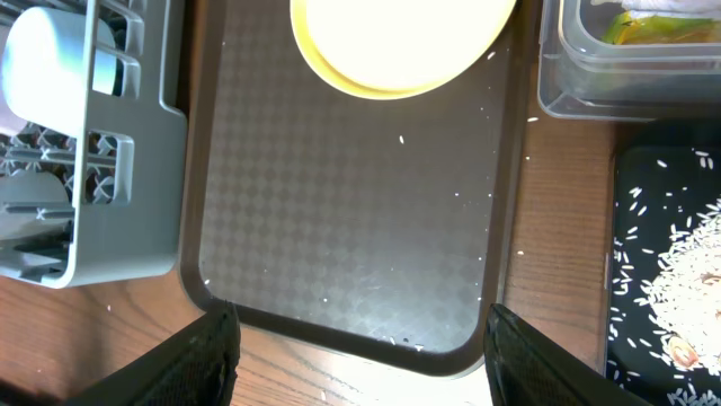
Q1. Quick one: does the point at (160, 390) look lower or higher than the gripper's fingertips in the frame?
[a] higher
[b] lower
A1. b

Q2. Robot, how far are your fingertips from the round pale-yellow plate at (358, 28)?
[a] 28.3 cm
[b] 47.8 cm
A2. a

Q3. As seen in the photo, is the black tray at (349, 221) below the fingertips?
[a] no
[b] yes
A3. a

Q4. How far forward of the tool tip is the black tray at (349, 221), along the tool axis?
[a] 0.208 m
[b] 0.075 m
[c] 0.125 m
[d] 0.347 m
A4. a

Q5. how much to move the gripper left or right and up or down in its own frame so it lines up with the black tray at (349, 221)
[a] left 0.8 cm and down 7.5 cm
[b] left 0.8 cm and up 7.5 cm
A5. a

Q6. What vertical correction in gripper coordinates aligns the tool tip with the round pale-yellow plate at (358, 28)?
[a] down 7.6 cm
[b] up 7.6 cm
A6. b

